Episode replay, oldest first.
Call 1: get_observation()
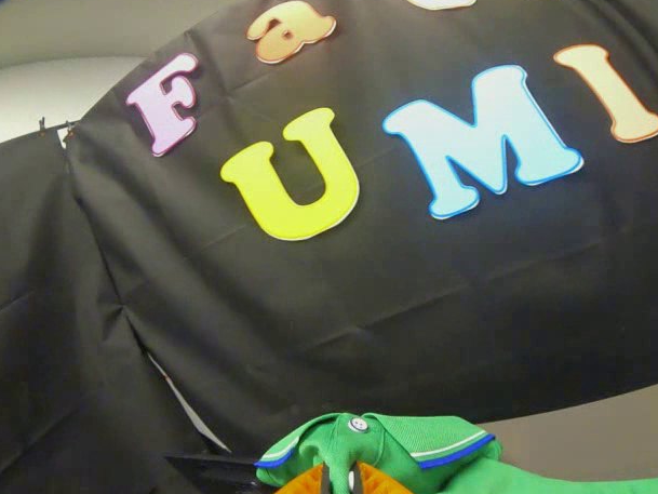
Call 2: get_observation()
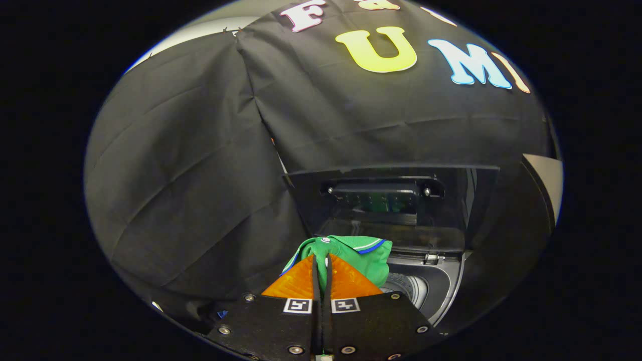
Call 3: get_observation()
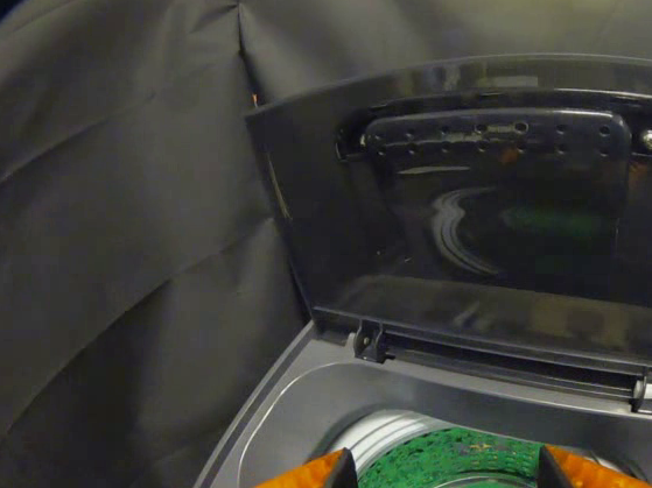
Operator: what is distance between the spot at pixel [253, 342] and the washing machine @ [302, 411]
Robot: 496 mm
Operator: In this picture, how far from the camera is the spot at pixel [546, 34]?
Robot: 493 mm
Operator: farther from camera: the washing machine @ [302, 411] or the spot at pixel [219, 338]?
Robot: the spot at pixel [219, 338]
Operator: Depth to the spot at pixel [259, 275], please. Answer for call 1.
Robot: 901 mm
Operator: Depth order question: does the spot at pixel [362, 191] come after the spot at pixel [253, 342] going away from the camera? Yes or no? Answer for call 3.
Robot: no
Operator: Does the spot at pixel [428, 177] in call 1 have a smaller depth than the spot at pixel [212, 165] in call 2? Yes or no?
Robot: no
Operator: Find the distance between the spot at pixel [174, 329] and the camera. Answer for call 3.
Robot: 642 mm
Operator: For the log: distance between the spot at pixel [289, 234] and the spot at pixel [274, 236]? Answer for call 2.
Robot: 85 mm
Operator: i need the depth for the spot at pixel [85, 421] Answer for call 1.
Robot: 664 mm
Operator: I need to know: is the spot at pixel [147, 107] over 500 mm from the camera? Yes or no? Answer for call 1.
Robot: yes
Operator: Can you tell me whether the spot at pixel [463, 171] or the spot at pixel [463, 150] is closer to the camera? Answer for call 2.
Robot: the spot at pixel [463, 171]
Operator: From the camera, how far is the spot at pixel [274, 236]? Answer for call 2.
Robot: 729 mm
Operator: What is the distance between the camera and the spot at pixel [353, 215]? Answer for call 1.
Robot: 830 mm
